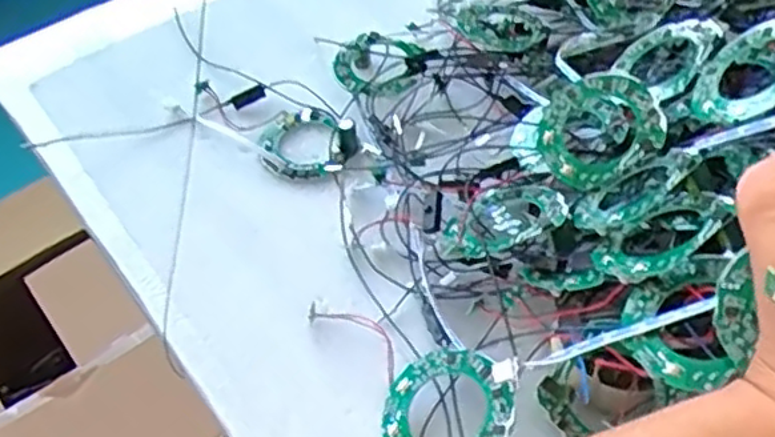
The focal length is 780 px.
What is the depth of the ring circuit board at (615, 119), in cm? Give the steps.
Endpoints: (544, 161), (650, 93)
Actual size: about 6.9 cm
Size in pixels = sqrt((650 - 544)^2 + (161 - 93)^2) = 126 px
Depth = focal length * actual size / size in pixels = 780 * 6.9 / 126 = 42.7 cm
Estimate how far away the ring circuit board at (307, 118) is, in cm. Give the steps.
Endpoints: (258, 143), (359, 143)
Actual size: about 6.7 cm
Size in pixels = 359 - 258 = 101 px
Depth = focal length * actual size / size in pixels = 780 * 6.7 / 101 = 51.7 cm
